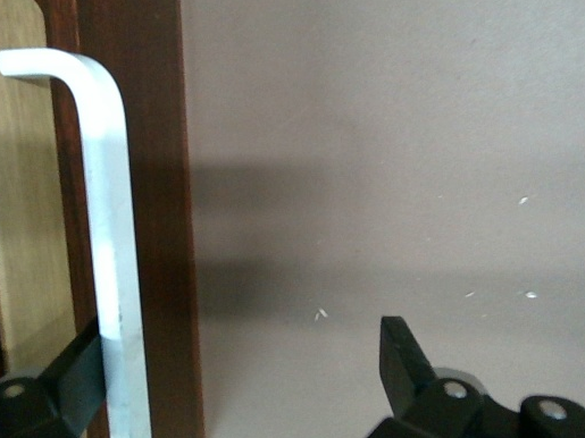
Q: If the gripper were to line up with the white handle, would it shift left or right?
A: left
Q: Point the gripper at the white handle: going by the camera picture, up or down?
A: up
Q: From where this photo was taken, how far away is the white handle in inches?
A: approximately 5 inches
